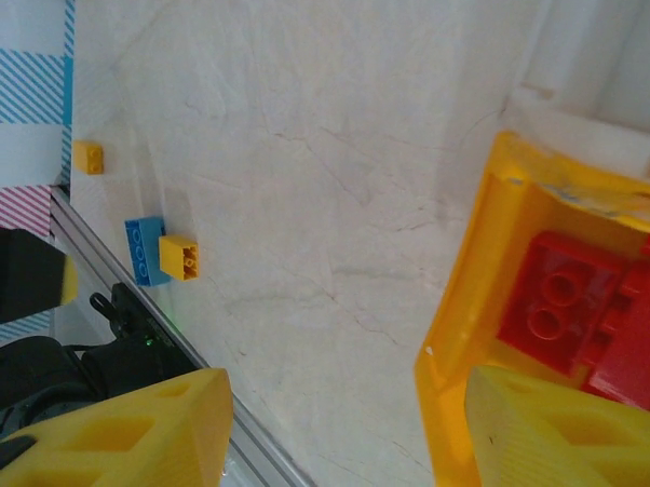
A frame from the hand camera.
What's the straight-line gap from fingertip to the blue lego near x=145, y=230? 34.3 centimeters from the fingertips.
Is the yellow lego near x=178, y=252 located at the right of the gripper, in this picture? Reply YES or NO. NO.
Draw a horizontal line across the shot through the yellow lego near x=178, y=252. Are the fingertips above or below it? In the shot, the fingertips are below the yellow lego near x=178, y=252.
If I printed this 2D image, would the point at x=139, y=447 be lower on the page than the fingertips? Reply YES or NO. YES.
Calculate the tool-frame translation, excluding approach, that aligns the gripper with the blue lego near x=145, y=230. You'd move 18.0 centimeters to the left and 9.8 centimeters down.
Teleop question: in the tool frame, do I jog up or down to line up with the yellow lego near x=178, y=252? It's down.
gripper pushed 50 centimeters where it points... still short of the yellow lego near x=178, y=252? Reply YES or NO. NO.
